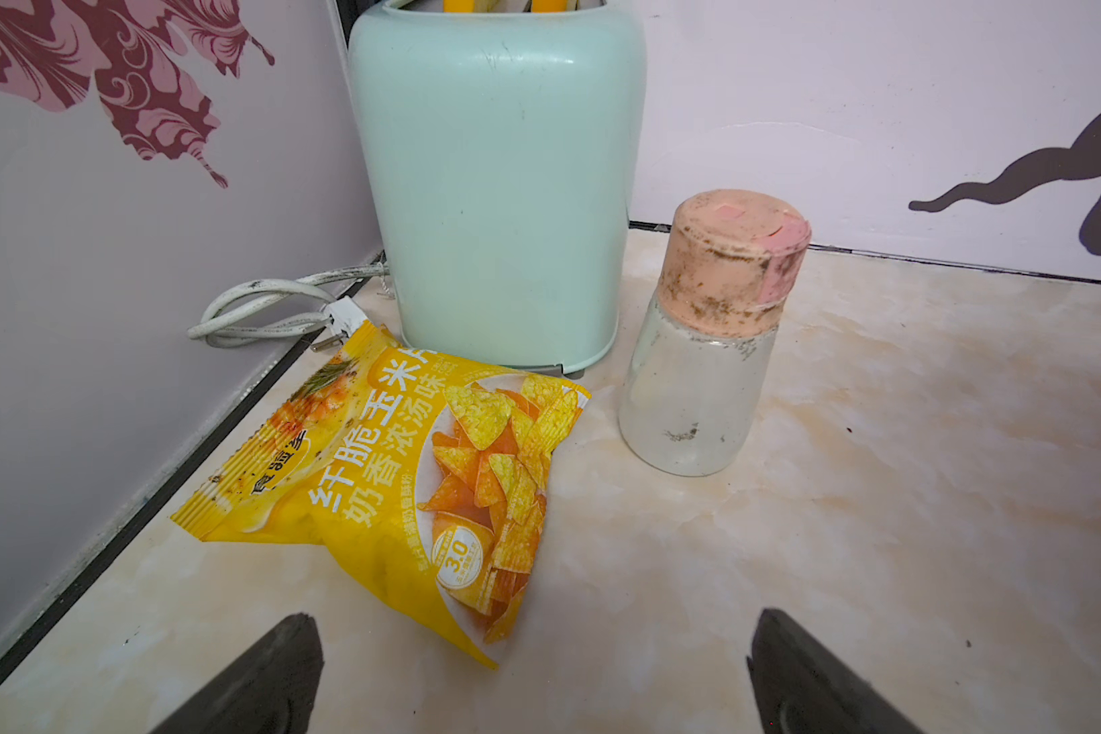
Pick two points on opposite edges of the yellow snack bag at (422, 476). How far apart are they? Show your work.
Real size ≈ 12.7 cm
Endpoints: (276, 412), (542, 529)
Apparent size = sqrt((542 - 276)^2 + (529 - 412)^2) = 291 px
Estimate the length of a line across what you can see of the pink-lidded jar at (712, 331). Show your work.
Real size ≈ 5.0 cm
Endpoints: (647, 311), (771, 350)
Apparent size = sqrt((771 - 647)^2 + (350 - 311)^2) = 130 px
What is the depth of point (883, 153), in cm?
35.3
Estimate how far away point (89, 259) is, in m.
0.228
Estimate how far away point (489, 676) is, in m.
0.164
